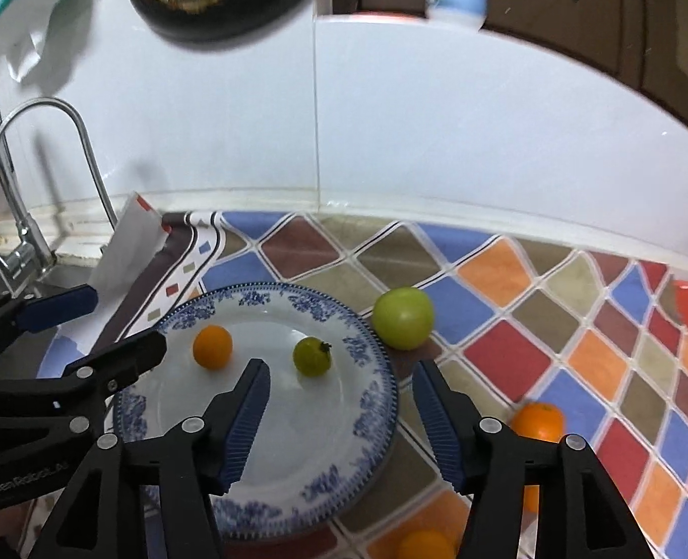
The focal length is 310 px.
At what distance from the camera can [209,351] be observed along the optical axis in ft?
0.700

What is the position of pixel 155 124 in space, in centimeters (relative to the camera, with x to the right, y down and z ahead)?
(-22.3, -18.5, 28.6)

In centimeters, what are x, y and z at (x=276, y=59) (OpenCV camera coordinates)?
(-6.3, -20.9, 23.6)

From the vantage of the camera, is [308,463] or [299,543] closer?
[299,543]

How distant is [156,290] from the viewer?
11.65 inches

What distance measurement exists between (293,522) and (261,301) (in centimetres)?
18.7

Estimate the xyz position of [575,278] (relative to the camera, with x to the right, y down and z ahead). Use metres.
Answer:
(0.270, -0.002, 0.290)

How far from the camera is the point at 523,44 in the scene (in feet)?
0.621

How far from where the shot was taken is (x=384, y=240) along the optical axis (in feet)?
1.040

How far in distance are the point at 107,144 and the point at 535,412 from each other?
545mm

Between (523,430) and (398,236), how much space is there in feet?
0.712

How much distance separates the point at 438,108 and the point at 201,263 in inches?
11.78

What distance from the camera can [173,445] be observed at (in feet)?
0.205

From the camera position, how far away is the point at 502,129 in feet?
0.826

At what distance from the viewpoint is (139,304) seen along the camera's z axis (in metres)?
0.280

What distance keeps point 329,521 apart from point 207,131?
1.217ft

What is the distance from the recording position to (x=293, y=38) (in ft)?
0.724

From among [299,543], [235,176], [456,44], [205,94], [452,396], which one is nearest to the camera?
[452,396]

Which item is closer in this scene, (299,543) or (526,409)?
(299,543)

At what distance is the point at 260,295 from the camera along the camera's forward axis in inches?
10.93

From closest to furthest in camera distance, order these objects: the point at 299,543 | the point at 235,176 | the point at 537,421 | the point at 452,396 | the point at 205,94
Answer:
the point at 452,396
the point at 299,543
the point at 537,421
the point at 205,94
the point at 235,176

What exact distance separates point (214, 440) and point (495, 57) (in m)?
0.329

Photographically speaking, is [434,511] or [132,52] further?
[132,52]
